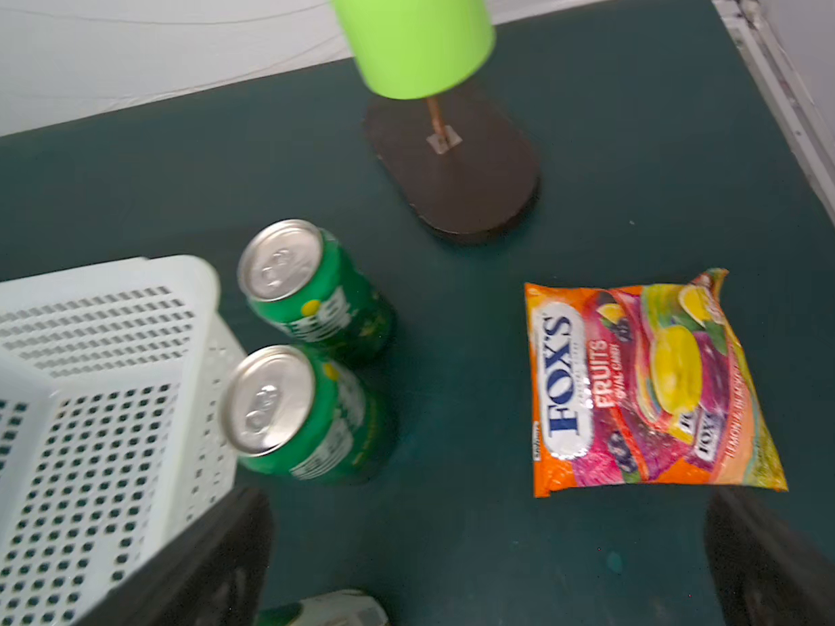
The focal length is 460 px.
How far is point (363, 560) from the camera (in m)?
0.311
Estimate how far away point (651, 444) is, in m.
0.289
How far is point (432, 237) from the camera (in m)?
0.425
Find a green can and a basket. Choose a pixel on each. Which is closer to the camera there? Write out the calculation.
Green can: at (304, 289), depth: about 28.6 cm
Basket: at (20, 449), depth: about 37.4 cm
Depths: 28.6 < 37.4
Closer to the camera: green can
